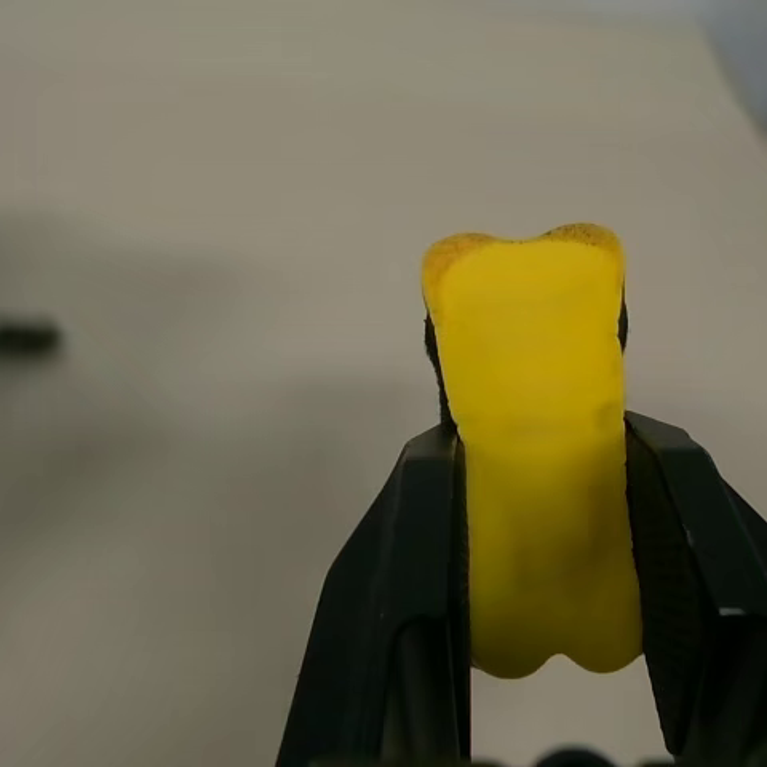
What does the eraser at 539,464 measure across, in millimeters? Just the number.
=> 22
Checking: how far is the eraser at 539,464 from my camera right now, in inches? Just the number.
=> 3.4
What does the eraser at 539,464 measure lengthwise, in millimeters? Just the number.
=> 60
